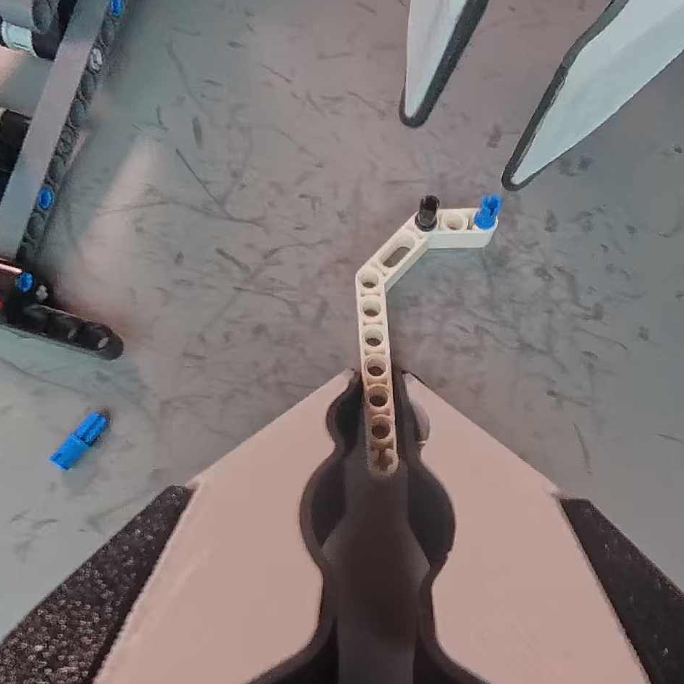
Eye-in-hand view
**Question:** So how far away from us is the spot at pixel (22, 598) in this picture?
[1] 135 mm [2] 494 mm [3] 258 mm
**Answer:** [1] 135 mm

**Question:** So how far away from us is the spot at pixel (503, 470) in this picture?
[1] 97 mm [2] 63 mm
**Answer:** [1] 97 mm

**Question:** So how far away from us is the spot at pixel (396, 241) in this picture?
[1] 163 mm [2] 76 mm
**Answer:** [1] 163 mm

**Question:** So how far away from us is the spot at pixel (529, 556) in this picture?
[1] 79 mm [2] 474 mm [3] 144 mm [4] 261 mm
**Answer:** [1] 79 mm

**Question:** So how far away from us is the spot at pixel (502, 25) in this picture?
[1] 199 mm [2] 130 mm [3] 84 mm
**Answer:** [1] 199 mm

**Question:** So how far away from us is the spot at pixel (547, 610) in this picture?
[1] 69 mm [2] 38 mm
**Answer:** [1] 69 mm

